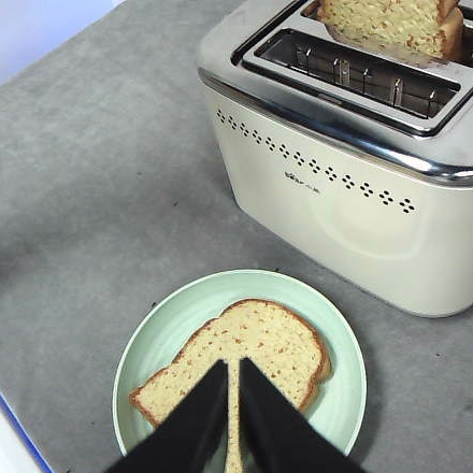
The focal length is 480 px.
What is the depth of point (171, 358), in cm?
42.1
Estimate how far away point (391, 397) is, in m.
0.374
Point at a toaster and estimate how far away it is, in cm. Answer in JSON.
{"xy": [398, 167], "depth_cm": 27.4}
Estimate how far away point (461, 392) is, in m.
0.365
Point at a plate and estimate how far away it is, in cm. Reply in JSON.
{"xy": [335, 414], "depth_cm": 37.2}
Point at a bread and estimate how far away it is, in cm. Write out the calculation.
Location: (427, 27)
Edge pixels: (337, 30), (462, 30)
Size in the image = 462 − 337 = 125 px
True size ≈ 8.7 cm
Distance = focal length × true size ÷ size in the image = 480 × 8.7 ÷ 125 = 33.4 cm
